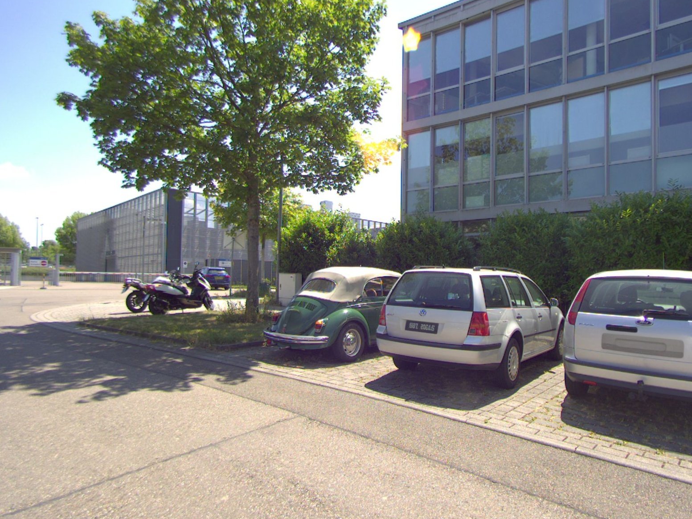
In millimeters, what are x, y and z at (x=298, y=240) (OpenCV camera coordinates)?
(-1583, -613, 15081)

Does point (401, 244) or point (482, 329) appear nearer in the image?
point (482, 329)

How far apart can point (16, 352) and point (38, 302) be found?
9968mm

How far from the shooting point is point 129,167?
980cm

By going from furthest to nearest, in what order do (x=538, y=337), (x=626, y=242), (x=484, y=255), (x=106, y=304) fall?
(x=106, y=304) > (x=484, y=255) > (x=626, y=242) > (x=538, y=337)

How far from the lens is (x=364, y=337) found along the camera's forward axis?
7.23 m

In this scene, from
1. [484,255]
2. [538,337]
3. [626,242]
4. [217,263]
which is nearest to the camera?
[538,337]

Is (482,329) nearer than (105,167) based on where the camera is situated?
Yes

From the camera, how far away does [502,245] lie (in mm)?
11448

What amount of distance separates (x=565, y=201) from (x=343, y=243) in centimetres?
713

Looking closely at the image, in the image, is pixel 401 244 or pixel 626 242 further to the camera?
pixel 401 244

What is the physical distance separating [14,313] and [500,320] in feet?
42.2

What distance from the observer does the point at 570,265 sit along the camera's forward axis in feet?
33.7

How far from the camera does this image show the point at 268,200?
22177 mm

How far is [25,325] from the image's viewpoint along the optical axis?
996cm

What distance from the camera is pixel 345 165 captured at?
37.2 ft

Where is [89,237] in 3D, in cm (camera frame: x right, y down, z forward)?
(-3525, -294, 6232)

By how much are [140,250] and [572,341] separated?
49152 millimetres

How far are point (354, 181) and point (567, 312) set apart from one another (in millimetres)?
8850

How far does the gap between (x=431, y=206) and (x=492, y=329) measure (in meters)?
12.1

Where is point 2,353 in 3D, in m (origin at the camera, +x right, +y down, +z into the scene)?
(-5.32, 1.41, 7.08)

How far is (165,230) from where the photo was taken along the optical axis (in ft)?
143

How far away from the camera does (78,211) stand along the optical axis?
7797 centimetres
